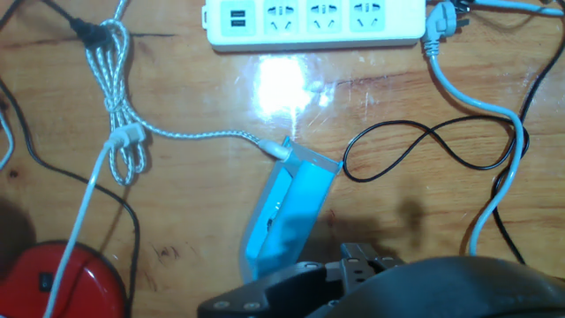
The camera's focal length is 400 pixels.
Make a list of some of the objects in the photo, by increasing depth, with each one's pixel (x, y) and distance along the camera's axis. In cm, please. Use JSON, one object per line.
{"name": "white power strip", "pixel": [229, 25], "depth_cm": 39.0}
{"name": "red round device", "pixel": [91, 287], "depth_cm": 40.7}
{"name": "white braided cable", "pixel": [106, 63], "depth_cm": 41.2}

